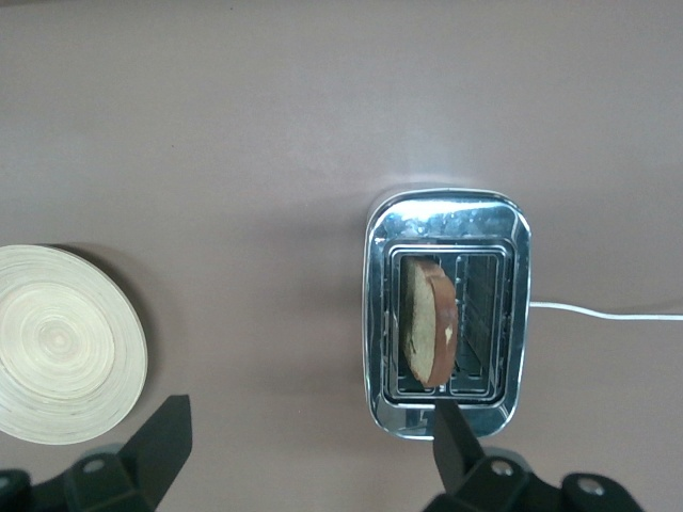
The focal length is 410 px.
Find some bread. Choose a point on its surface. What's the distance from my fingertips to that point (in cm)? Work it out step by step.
Where the fingertips would meet: pixel (317, 408), depth ≈ 16.4 cm
Bread: pixel (428, 333), depth ≈ 35.6 cm
Ahead = object depth - fingertip depth = 35.6 - 16.4 = 19.2 cm
Right of the fingertips ≈ 8.3 cm
Down from the fingertips ≈ 0.5 cm
Distance = √(ahead² + right² + down²) = √(19.2² + 8.3² + 0.5²) = 20.9 cm
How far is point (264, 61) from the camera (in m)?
0.527
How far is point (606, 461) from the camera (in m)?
0.601
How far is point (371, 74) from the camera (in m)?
0.522
